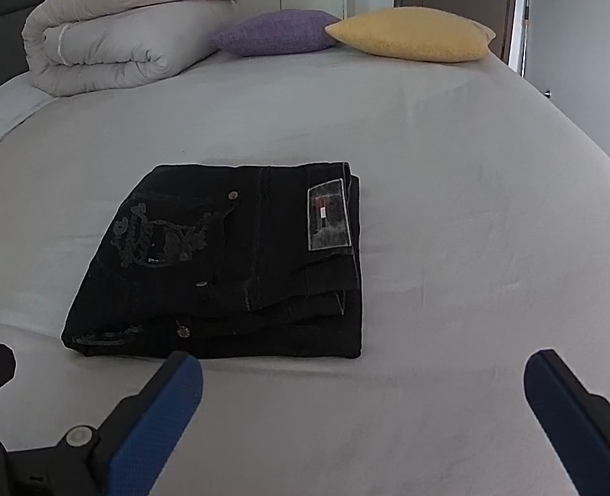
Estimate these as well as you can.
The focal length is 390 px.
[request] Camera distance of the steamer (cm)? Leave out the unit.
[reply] No steamer in view
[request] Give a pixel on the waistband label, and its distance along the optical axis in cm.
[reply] column 328, row 214, 35.1 cm
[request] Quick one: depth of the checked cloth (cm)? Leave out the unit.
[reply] Not in frame
